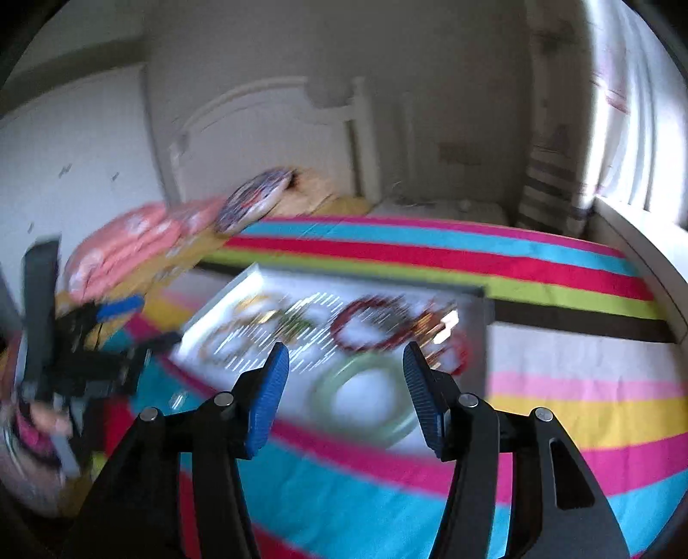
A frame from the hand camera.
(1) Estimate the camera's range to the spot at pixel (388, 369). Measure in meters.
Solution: 0.202 meters
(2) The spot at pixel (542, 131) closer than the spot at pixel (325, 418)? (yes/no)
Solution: no
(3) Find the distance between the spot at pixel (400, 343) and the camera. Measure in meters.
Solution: 0.228 meters
